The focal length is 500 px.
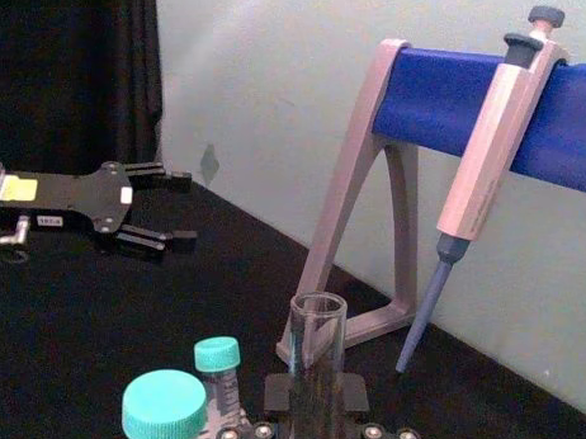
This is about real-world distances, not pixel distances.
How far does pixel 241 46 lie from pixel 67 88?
40.3 centimetres

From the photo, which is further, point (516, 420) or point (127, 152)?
point (127, 152)

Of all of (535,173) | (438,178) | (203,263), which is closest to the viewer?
(535,173)

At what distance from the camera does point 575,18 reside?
0.378m

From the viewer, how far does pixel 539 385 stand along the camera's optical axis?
1.446ft

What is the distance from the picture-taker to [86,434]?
347 millimetres

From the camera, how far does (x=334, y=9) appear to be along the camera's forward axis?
0.582 metres

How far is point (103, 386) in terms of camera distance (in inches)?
15.55

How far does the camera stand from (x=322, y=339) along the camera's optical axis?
13.9 centimetres

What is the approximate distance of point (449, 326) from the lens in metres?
0.512

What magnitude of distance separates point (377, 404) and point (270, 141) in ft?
1.408

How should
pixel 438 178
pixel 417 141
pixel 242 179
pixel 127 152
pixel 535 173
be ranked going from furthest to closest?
pixel 127 152, pixel 242 179, pixel 438 178, pixel 417 141, pixel 535 173

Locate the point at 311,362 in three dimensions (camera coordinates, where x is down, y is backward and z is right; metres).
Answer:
(0.040, -0.140, 0.005)

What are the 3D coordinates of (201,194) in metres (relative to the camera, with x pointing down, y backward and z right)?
(-0.042, -0.865, -0.159)

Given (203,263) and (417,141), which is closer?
(417,141)

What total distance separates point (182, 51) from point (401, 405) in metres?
0.735

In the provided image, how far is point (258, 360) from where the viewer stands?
442 mm

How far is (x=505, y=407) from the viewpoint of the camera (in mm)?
407

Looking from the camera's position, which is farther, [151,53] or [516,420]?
[151,53]

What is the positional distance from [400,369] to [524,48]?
0.686ft

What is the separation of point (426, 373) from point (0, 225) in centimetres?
37.4

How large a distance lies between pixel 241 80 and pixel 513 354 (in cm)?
53.4

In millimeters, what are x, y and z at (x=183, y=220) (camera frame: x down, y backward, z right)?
(1, -751, -165)
